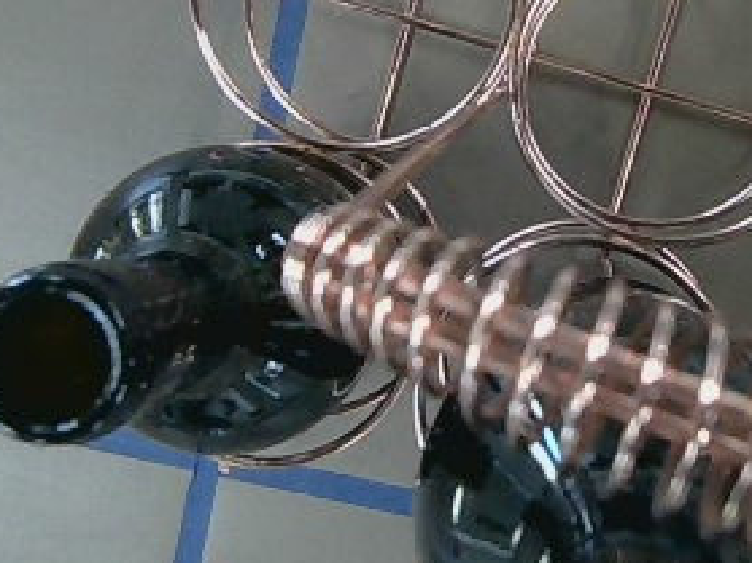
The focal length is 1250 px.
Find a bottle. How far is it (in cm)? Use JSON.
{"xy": [168, 335], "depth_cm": 20.3}
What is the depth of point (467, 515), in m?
0.205
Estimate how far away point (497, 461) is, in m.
0.201
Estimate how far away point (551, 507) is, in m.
0.180
